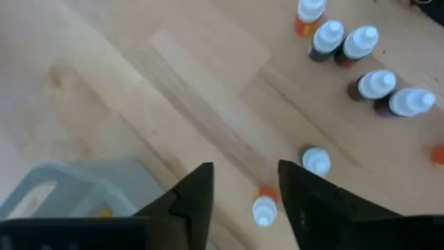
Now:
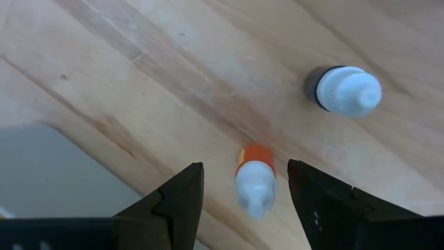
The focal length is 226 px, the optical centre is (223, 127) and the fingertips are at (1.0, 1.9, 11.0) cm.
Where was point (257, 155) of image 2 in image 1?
[266, 193]
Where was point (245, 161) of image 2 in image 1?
[259, 195]
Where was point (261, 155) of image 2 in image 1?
[269, 193]
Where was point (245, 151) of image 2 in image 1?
[259, 190]
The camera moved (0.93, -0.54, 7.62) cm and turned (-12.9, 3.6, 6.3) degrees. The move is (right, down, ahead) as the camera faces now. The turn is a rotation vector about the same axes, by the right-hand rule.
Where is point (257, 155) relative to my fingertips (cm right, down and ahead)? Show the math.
In image 1: (266, 193)
Lens distortion: small
Without the rotation = (266, 193) rotated by (12.9, -3.6, -6.3) degrees = (254, 136)
Parallax in y = 136 − 155 = -19 px
Pixels from centre = 136 − 127 = 9 px
Depth = (focal length × move down − pixels from centre × move ahead) / parallax = (226 × (-0.54) − 9 × 7.62) / (-19) = (-122.04 − 68.58) / (-19) = -190.62 / (-19) = 10.0 cm
Right of the camera = (x − centre x) × depth / focal length = (257 − 223) × 10.0 / 226 = 1.5 cm
Down from the camera = (y − centre y) × depth / focal length = (155 − 127) × 10.0 / 226 = 1.2 cm
Offset = (right, down, depth) − fingertips = (1.5, 1.2, 10.0) − (1.0, 1.9, 11.0) = (0.5, -0.7, -1.0) cm
Would the fingertips close on that exact spot? yes
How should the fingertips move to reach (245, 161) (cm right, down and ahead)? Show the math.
In image 1: (259, 195)
Lens distortion: small
Without the rotation = (259, 195) rotated by (12.9, -3.6, -6.3) degrees = (248, 139)
Parallax in y = 139 − 161 = -22 px
Pixels from centre = 139 − 127 = 12 px
Depth = (focal length × move down − pixels from centre × move ahead) / parallax = (226 × (-0.54) − 12 × 7.62) / (-22) = (-122.04 − 91.44) / (-22) = -213.48 / (-22) = 9.7 cm
Right of the camera = (x − centre x) × depth / focal length = (245 − 223) × 9.7 / 226 = 0.9 cm
Down from the camera = (y − centre y) × depth / focal length = (161 − 127) × 9.7 / 226 = 1.5 cm
Offset = (right, down, depth) − fingertips = (0.9, 1.5, 9.7) − (1.0, 1.9, 11.0) = (-0.1, -0.4, -1.3) cm
Would the fingertips close on that exact spot? yes
